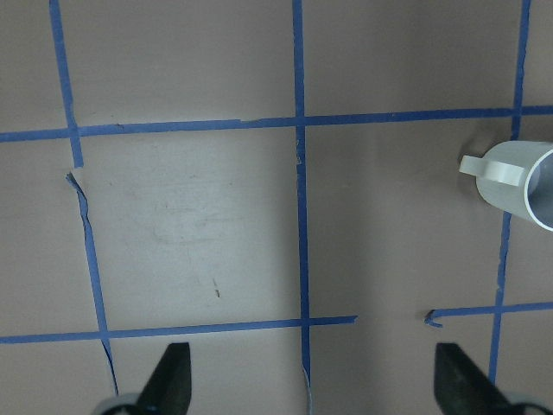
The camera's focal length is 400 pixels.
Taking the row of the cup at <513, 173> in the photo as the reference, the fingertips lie below it.
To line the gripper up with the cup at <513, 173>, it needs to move 20.6 centimeters to the right.
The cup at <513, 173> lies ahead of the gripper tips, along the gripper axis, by 21.7 centimeters.
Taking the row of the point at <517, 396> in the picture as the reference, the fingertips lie above it.
